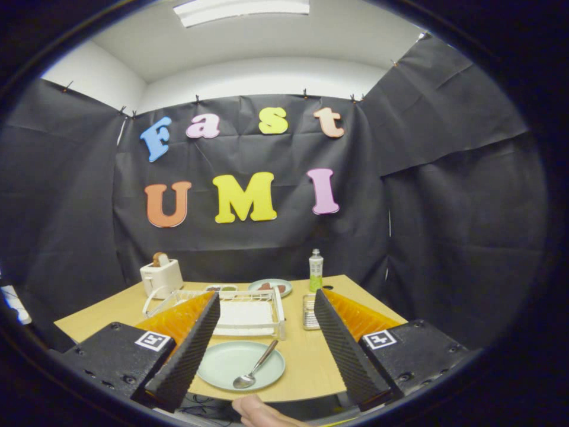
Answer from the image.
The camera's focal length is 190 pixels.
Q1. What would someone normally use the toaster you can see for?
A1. It is used for toasting slices of bread.

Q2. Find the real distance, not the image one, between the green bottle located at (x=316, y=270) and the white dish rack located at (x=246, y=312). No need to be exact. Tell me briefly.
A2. Just about 36cm.

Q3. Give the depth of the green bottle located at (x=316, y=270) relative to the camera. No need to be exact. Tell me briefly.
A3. About 77cm.

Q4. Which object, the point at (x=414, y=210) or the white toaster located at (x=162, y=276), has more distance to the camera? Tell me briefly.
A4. The point at (x=414, y=210) is further away.

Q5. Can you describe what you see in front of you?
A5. I see a wooden table with plates, a spoon, a toaster, a white rack and a bottle, between my two gripper fingers, with colourful letters on a black curtain behind it.

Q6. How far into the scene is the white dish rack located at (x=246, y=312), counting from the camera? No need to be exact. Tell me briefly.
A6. Approximately 57cm.

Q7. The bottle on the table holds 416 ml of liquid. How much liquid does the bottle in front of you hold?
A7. 416 ml

